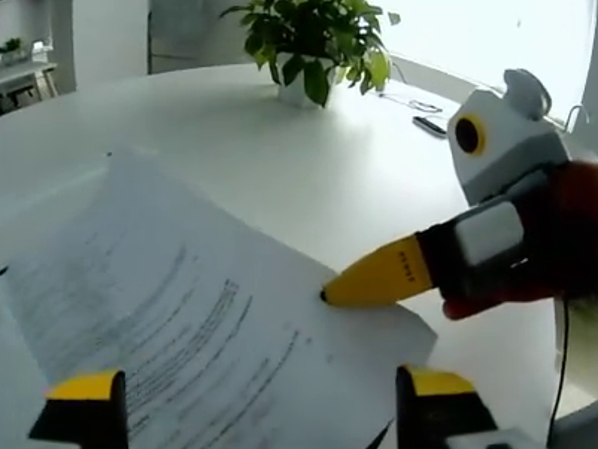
(1) I want to know how far point (38, 367) is from the camera.
Solution: Roughly 5.3 in.
(2) Looking at this photo, would you say point (376, 385) is nearer to the camera than point (477, 445)?
Solution: No.
(3) Please compare point (287, 97) and point (401, 214) and say which is nearer to the camera.
Solution: Point (401, 214).
(4) closer one? point (39, 181) / point (155, 115)
Solution: Point (39, 181).
(5) Estimate the real-world distance between point (287, 97) and point (401, 214).
Solution: Roughly 18.4 in.
